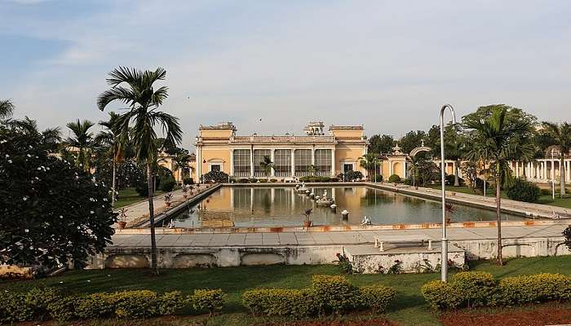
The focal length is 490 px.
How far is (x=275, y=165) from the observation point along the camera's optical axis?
65688 mm

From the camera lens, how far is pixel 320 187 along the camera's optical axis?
165ft

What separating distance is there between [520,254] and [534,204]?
15305 millimetres

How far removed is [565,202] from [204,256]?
23.6 m

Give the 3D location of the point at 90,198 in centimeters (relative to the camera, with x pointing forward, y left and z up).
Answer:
(930, 367, -67)

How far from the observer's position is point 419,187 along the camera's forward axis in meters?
47.5

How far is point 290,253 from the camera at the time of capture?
1222cm

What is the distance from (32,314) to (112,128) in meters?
4.41

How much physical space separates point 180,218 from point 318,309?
18481 millimetres

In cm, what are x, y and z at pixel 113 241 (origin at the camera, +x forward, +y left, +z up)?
(1455, 506, -232)

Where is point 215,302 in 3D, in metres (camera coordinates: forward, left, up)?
(7.73, 1.09, -2.19)

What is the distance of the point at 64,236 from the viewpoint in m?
8.49

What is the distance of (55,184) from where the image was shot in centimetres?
876

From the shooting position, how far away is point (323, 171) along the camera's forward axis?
218 feet

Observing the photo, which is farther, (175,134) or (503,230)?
(503,230)

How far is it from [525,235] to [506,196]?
18.8 meters

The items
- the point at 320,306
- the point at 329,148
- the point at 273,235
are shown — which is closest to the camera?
the point at 320,306

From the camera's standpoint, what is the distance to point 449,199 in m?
31.8

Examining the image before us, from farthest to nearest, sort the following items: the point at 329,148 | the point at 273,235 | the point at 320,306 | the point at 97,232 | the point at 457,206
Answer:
the point at 329,148
the point at 457,206
the point at 273,235
the point at 97,232
the point at 320,306

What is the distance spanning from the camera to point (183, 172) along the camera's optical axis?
55.9 meters

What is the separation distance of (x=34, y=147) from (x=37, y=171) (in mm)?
536
